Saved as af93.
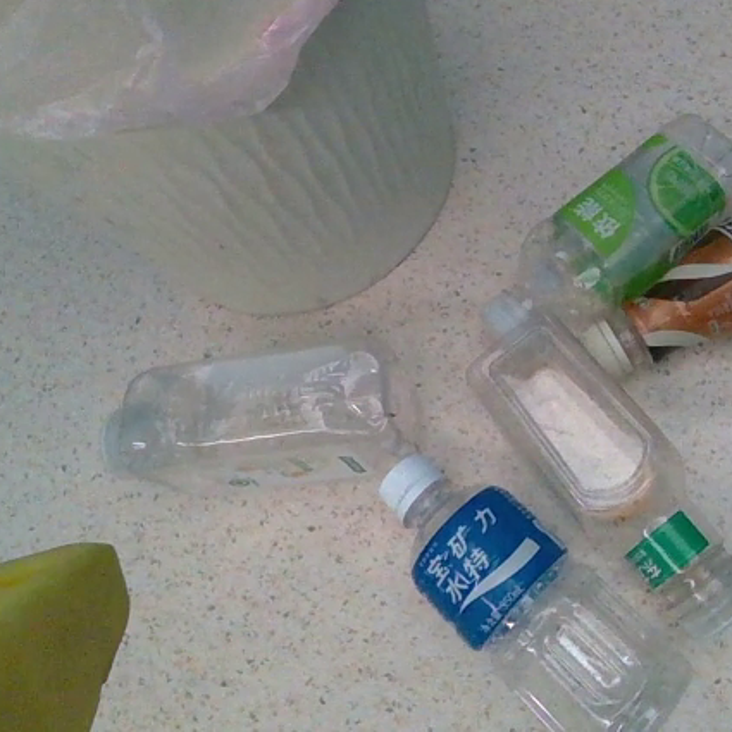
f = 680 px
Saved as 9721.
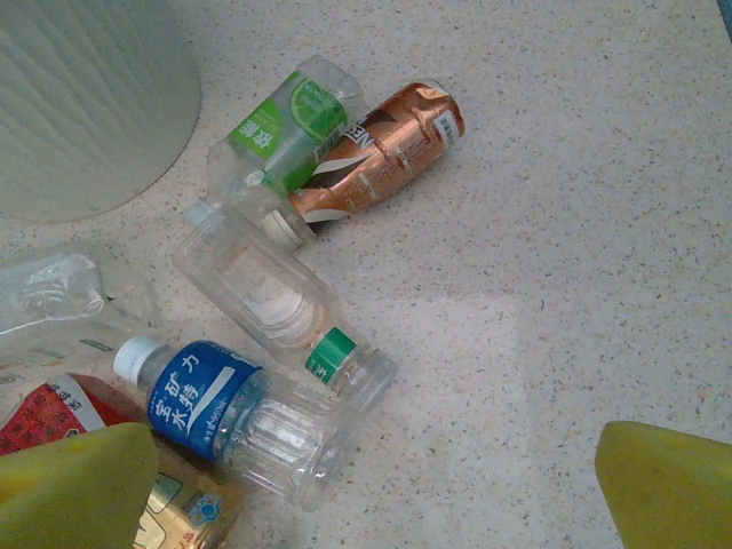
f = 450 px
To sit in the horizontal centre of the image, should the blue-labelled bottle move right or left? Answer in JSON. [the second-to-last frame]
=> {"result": "left"}
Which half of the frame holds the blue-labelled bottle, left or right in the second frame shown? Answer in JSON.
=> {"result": "left"}
